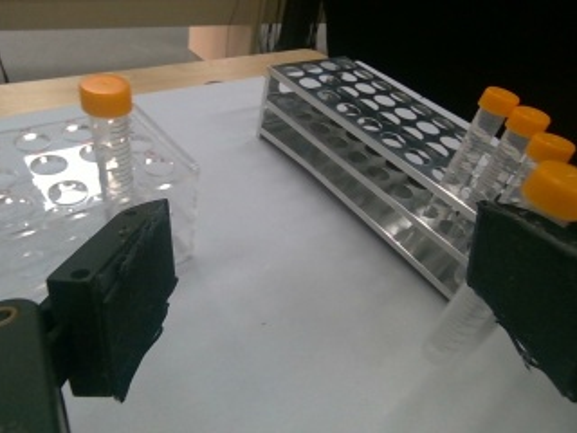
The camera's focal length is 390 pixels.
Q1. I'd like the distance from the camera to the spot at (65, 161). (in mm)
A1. ~199 mm.

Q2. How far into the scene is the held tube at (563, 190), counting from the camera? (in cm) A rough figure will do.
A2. ~13 cm.

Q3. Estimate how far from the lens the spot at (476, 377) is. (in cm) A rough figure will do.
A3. ~24 cm.

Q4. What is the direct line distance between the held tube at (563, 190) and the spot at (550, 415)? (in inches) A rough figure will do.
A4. ~7 in.

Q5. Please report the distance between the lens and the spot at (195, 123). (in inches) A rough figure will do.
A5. ~15 in.

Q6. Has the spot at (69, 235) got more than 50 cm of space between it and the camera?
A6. No.

